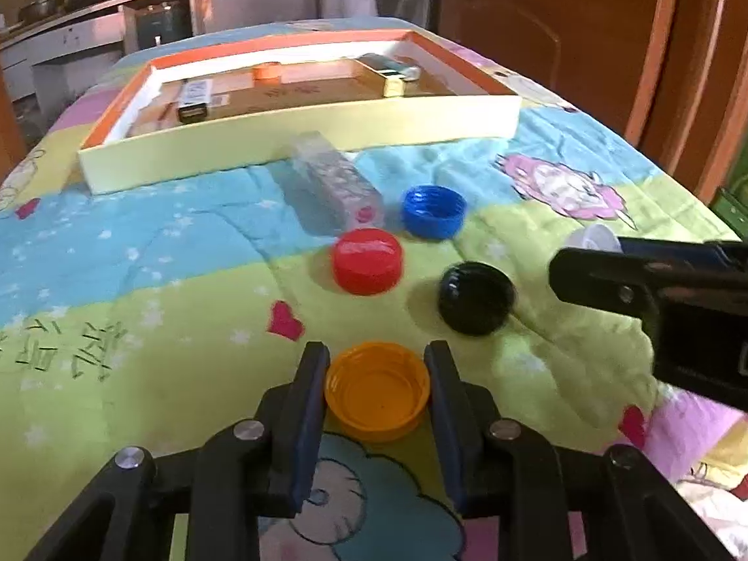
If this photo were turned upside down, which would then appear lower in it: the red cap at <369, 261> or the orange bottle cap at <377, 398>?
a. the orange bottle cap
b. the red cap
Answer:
b
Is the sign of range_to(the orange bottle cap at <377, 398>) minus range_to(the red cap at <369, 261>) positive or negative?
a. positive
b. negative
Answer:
b
